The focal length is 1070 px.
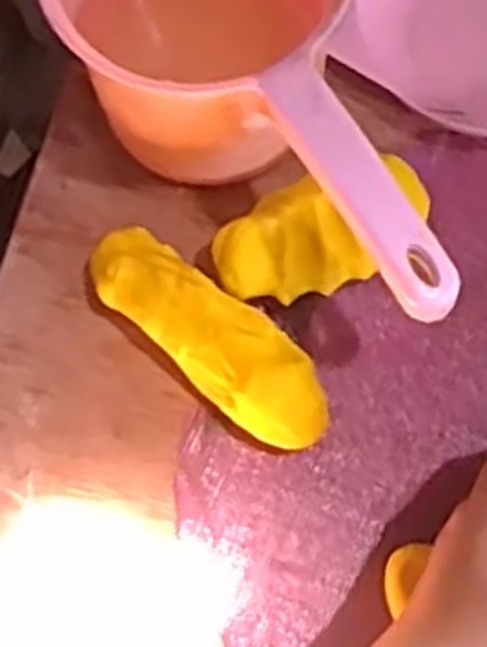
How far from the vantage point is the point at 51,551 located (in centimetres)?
52.2

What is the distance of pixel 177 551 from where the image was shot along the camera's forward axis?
1.700 feet

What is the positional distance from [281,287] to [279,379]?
57mm

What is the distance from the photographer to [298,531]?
52.0cm

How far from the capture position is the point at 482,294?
560 mm

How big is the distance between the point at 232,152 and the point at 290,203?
0.039 meters

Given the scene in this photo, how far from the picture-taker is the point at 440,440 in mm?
535

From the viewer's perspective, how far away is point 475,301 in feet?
1.833

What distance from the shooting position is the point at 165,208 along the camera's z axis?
0.573 metres

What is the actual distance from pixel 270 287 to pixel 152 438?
97mm

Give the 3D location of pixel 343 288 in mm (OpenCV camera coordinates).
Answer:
(53, -18, 557)

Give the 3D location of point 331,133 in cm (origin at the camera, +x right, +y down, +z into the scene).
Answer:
(3.7, -7.9, 45.1)

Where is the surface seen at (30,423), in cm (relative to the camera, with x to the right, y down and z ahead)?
(-10.6, 5.1, 54.7)

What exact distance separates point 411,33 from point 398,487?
25.0cm

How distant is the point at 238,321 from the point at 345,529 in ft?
0.379

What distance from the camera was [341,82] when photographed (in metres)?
0.587

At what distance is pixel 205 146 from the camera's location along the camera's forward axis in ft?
1.717
